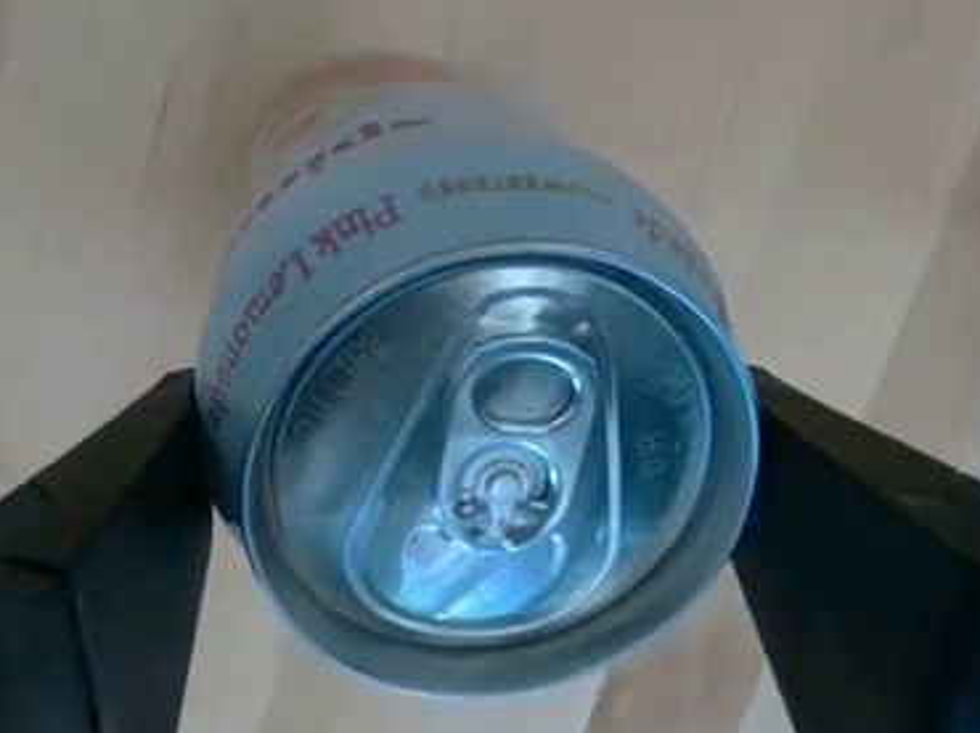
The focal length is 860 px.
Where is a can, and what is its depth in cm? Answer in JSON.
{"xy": [475, 392], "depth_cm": 8.6}
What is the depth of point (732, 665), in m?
0.246
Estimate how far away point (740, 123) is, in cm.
20.7
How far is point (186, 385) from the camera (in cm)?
10.0
